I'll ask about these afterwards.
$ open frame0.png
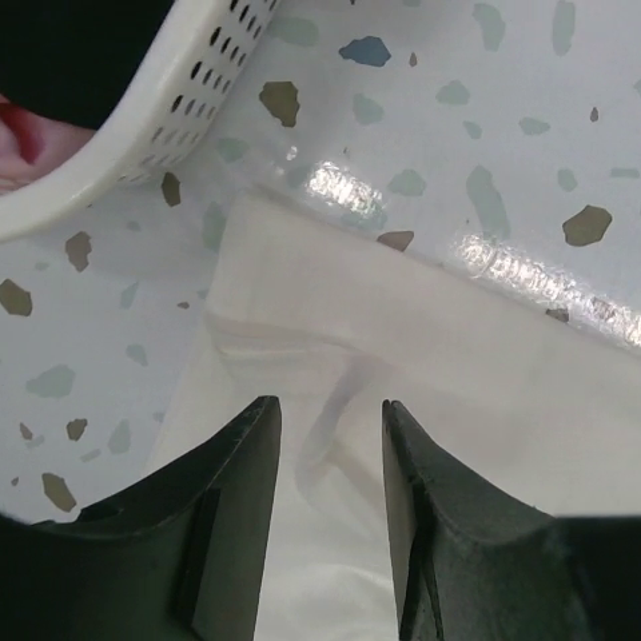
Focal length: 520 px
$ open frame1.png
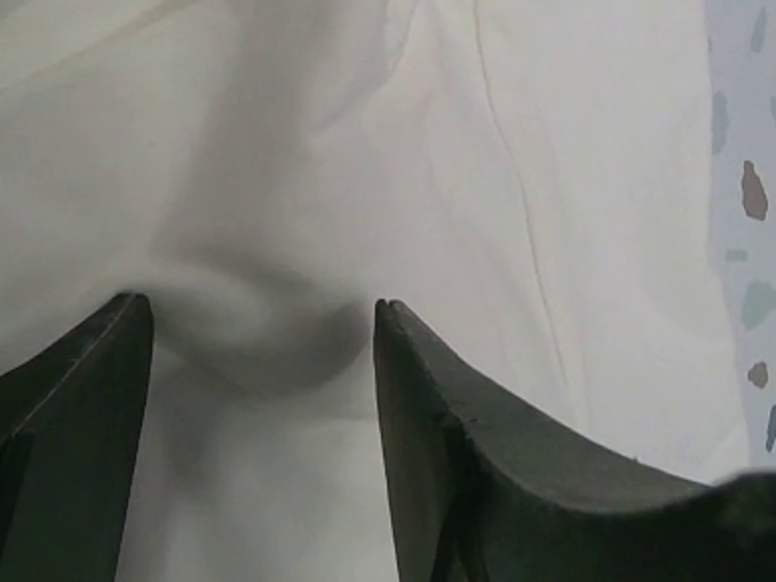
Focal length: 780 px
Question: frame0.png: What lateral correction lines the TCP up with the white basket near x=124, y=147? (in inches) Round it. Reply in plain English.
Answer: Close to 2in left.

